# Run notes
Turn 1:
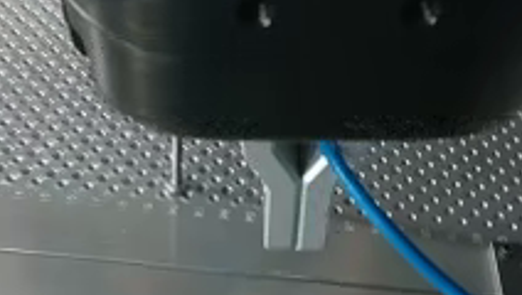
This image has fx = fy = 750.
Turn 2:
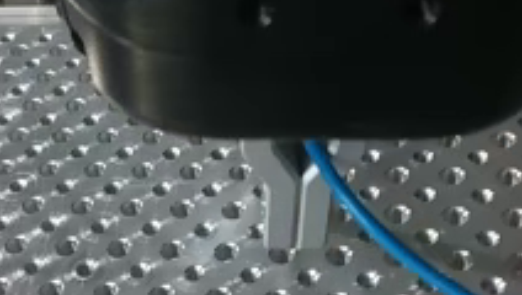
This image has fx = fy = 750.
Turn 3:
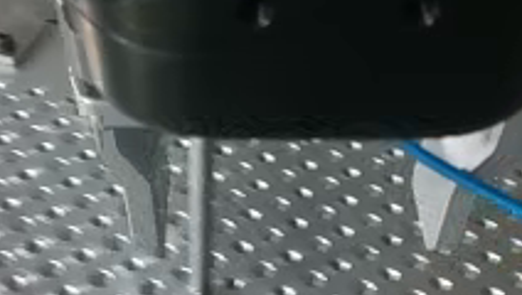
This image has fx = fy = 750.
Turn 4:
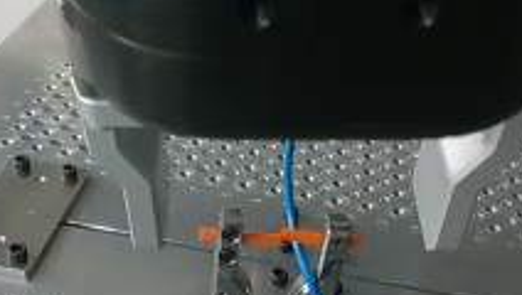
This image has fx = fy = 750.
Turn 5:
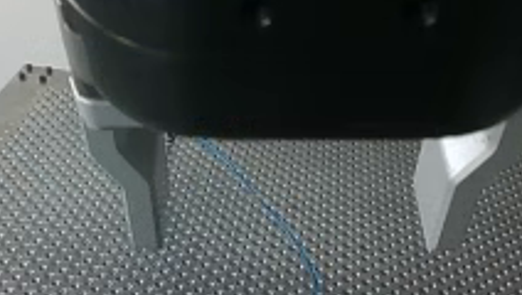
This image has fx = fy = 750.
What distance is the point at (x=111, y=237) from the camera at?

80.1 cm

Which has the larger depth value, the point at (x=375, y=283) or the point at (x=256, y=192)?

the point at (x=256, y=192)

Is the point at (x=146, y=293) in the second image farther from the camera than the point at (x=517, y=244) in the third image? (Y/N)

N

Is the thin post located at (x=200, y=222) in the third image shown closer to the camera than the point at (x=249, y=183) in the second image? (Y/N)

Y

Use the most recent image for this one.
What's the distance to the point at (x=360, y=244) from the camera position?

83.4 cm

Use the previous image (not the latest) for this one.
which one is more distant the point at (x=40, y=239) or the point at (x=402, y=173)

the point at (x=402, y=173)

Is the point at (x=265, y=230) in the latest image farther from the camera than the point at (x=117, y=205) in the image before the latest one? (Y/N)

Y

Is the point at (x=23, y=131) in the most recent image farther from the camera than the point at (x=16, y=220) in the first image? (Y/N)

Y

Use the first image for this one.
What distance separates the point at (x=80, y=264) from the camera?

53.4 cm

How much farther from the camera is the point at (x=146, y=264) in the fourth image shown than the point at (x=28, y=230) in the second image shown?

12.5 cm

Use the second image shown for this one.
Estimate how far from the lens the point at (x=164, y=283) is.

25.8 cm

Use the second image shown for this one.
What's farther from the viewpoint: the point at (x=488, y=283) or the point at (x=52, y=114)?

the point at (x=52, y=114)

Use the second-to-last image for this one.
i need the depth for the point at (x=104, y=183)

46.6 cm

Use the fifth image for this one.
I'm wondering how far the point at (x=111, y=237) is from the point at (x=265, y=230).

17.0 cm

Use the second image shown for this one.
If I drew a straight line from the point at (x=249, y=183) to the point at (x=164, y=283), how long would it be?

5.5 cm

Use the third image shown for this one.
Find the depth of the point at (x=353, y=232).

31.4 cm

